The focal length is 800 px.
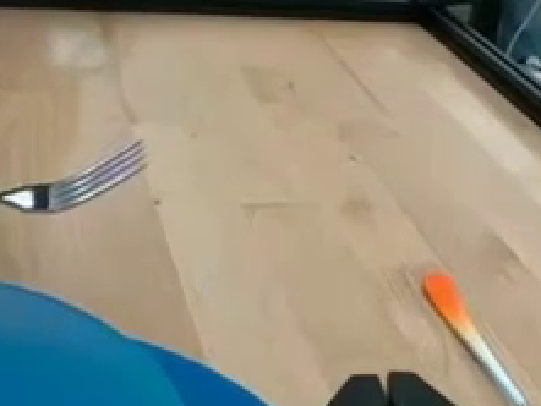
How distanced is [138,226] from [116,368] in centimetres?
18.6

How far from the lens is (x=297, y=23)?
71.1cm

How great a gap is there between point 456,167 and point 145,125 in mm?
202

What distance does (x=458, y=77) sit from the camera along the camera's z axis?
65.7cm

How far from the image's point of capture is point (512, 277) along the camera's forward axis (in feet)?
1.36

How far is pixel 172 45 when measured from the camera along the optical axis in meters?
0.63

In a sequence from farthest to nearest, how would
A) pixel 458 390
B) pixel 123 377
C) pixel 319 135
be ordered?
pixel 319 135 → pixel 458 390 → pixel 123 377

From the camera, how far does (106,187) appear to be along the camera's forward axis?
43.4cm

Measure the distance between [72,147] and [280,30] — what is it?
276 mm

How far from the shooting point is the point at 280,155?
49.9 centimetres

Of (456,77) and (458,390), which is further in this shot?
(456,77)

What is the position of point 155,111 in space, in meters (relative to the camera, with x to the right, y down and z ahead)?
(-0.074, -0.059, 0.526)

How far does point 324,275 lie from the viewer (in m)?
0.40

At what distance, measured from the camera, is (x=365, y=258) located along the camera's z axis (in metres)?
0.41

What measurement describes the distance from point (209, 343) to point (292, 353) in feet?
0.12

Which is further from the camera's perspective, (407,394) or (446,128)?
(446,128)

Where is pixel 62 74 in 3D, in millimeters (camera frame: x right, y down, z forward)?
(-142, -87, 557)

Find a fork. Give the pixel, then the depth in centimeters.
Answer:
[67,184], 43.2 centimeters
